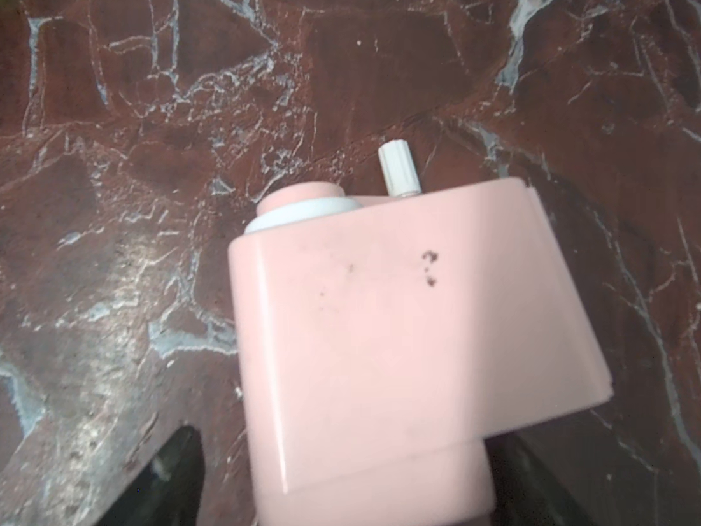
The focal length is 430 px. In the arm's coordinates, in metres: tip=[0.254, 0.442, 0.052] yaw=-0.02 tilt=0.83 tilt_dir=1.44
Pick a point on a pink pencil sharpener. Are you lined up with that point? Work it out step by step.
Pink pencil sharpener: at (416, 339)
Spot straight below the gripper: (343, 447)
Offset right in the picture ≈ 0.014 m
Offset up in the picture ≈ 0.021 m
Picture right, in the arm's axes = (cos(yaw), sin(yaw)) = (cos(-0.02), sin(-0.02)) = (1.000, -0.020)
Picture up, in the arm's axes = (-sin(yaw), cos(yaw)) = (0.020, 1.000)
Move = offset right × picture right + offset up × picture up = 0.014 × (1.000, -0.020) + 0.021 × (0.020, 1.000) = (0.014, 0.021) m
Goal = tip + move = (0.254, 0.442) + (0.014, 0.021) = (0.268, 0.463) m
Distance to move = √(0.014² + 0.021²) = 0.025 m
Lined up (within 0.02 m)? 0.025 ≥ 0.02, so no
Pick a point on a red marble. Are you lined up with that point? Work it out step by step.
Red marble: at (654, 18)
Spot straight below the gripper: (343, 447)
Offset right in the picture ≈ 0.147 m
Offset up in the picture ≈ 0.159 m
Picture right, in the arm's axes = (cos(yaw), sin(yaw)) = (cos(-0.02), sin(-0.02)) = (1.000, -0.020)
Picture up, in the arm's axes = (-sin(yaw), cos(yaw)) = (0.020, 1.000)
Move = offset right × picture right + offset up × picture up = 0.147 × (1.000, -0.020) + 0.159 × (0.020, 1.000) = (0.150, 0.156) m
Goal = tip + move = (0.254, 0.442) + (0.150, 0.156) = (0.404, 0.598) m
Distance to move = √(0.150² + 0.156²) = 0.216 m
Lined up (within 0.02 m)? 0.216 ≥ 0.02, so no
